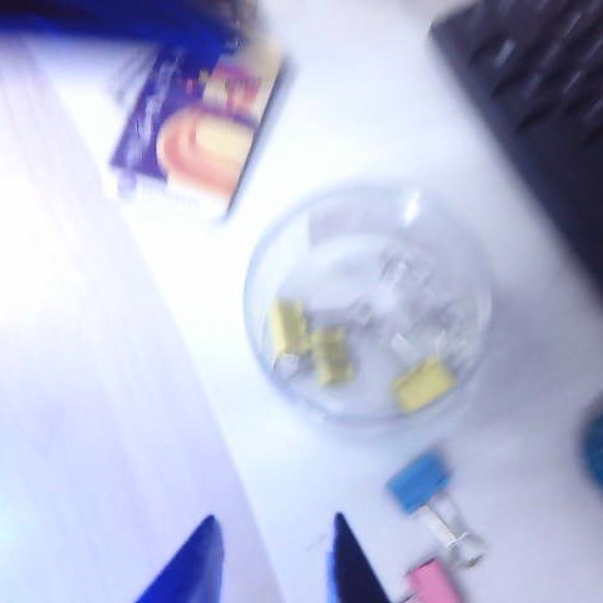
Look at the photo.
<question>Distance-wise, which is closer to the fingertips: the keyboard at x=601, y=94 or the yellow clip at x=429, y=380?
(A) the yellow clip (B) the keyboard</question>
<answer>A</answer>
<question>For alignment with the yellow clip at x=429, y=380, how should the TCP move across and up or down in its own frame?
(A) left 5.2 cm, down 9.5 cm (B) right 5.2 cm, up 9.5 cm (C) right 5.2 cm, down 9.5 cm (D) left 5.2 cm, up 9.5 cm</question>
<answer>C</answer>
